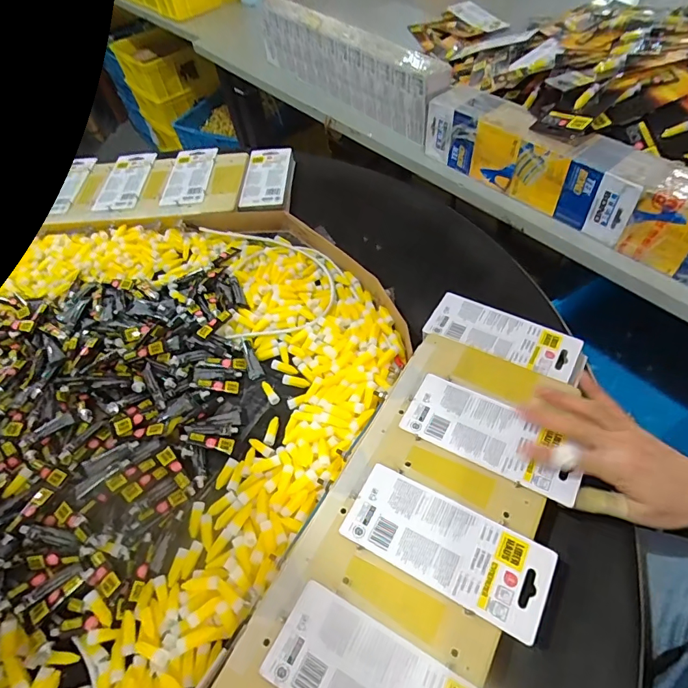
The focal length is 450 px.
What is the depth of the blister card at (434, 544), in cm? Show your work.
Endpoints: (358, 494), (546, 602)
True span ≈ 17.3 cm
Span in pixels = √((546 - 358)² + (602 - 494)²) = 217 px
Depth = focal length × true span / span in pixels = 450 × 17.3 / 217 = 35.9 cm
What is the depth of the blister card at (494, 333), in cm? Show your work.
Endpoints: (431, 313), (584, 365)
True span ≈ 18.0 cm
Span in pixels = √((584 - 431)² + (365 - 313)²) = 162 px
Depth = focal length × true span / span in pixels = 450 × 18.0 / 162 = 50.0 cm
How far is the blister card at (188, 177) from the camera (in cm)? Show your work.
Endpoints: (159, 205), (217, 149)
True span ≈ 13.2 cm
Span in pixels = √((217 - 159)² + (205 - 149)²) = 81 px
Depth = focal length × true span / span in pixels = 450 × 13.2 / 81 = 73.3 cm
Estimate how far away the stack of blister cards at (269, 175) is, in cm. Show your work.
Endpoints: (274, 148), (260, 209)
True span ≈ 10.1 cm
Span in pixels = √((274 - 260)² + (209 - 148)²) = 63 px
Depth = focal length × true span / span in pixels = 450 × 10.1 / 63 = 72.1 cm
